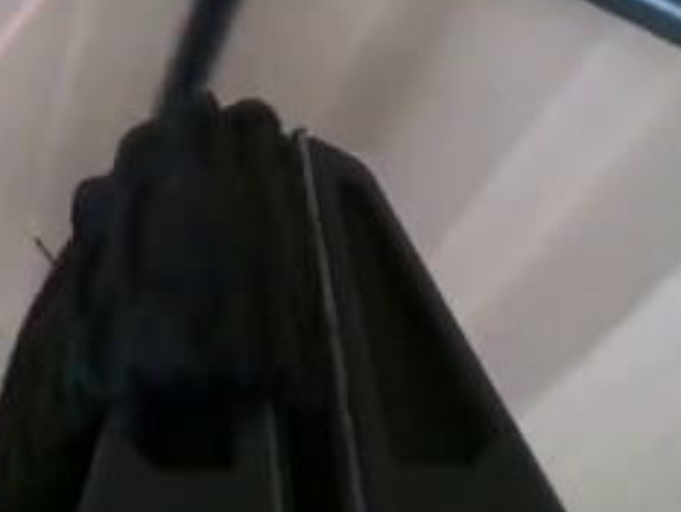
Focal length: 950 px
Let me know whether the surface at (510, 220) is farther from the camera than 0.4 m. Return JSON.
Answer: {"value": true}
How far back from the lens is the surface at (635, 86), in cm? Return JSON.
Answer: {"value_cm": 64.1}
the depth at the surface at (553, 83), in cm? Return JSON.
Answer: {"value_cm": 64.9}
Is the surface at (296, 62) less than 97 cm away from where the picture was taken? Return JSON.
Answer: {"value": true}
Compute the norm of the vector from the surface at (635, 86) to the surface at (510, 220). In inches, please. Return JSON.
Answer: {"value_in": 5.7}
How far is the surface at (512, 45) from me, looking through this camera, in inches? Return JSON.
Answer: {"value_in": 25.1}
